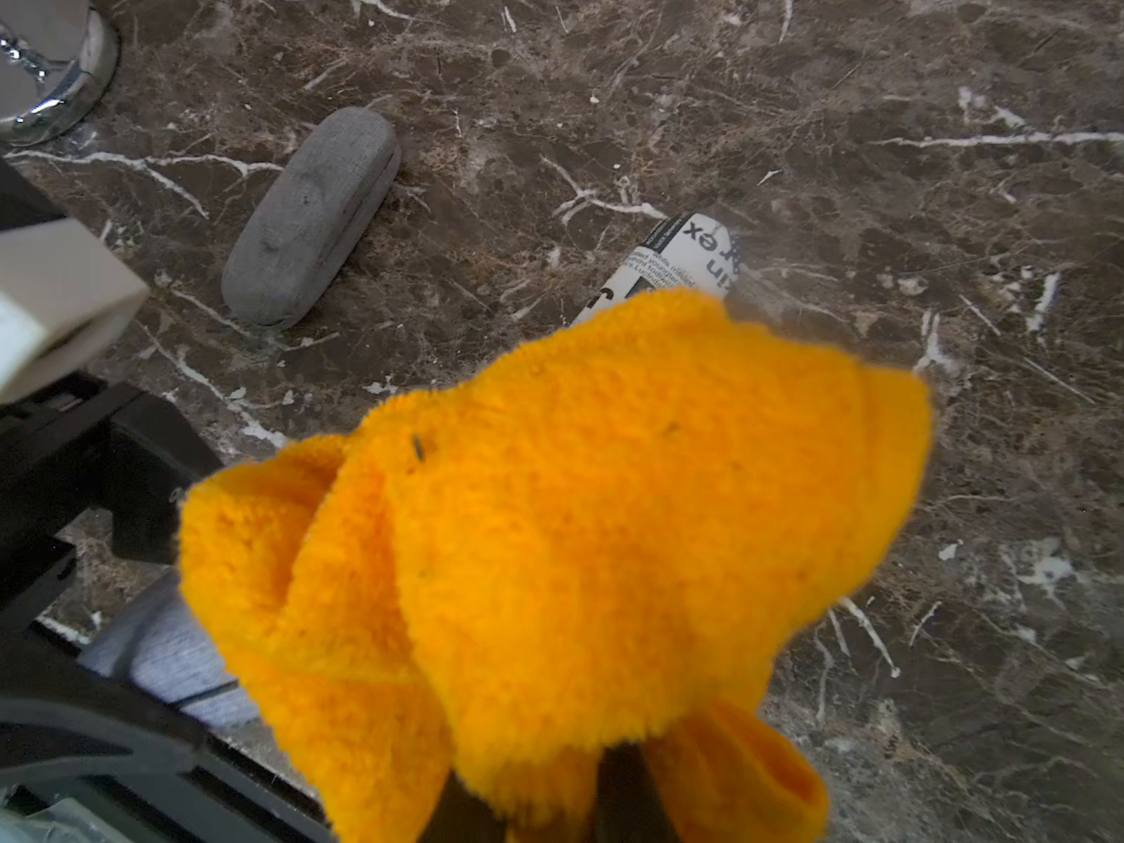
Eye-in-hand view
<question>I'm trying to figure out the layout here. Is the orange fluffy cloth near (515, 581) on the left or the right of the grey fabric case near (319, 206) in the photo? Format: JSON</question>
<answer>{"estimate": "right"}</answer>
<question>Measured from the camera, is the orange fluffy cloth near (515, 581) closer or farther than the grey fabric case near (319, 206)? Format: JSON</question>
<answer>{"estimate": "closer"}</answer>
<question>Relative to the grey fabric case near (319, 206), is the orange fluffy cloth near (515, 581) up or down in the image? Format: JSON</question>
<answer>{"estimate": "down"}</answer>
